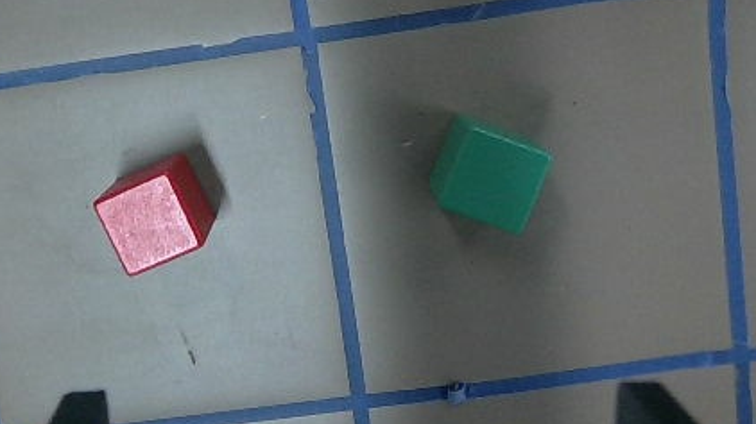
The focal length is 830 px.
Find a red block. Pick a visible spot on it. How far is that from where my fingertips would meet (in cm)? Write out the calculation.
Where the fingertips would meet: at (355, 404), depth ≈ 16.0 cm
Red block: at (156, 215), depth ≈ 46.9 cm
Forward = object depth - fingertip depth = 46.9 - 16.0 = 30.9 cm
Right of the fingertips ≈ -8.8 cm
Down from the fingertips ≈ 0.4 cm
Total distance = √(forward² + right² + down²) = √(30.9² + (-8.8)² + 0.4²) = 32.1 cm
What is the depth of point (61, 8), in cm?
50.1
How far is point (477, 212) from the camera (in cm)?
46.3
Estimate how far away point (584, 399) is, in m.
0.53
